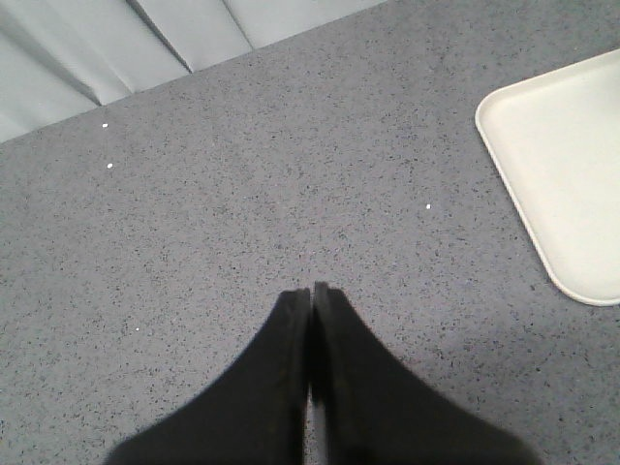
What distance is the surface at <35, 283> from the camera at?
Around 53.5 cm
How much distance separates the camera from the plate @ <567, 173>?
Around 40.1 cm
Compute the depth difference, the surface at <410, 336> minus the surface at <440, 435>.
Around 31.4 cm
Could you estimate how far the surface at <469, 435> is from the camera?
Around 6.1 cm
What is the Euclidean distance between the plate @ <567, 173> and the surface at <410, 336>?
Around 19.0 cm
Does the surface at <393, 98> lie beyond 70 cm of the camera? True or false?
False
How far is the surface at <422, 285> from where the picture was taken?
Around 39.3 cm
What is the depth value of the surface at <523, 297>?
Around 36.3 cm
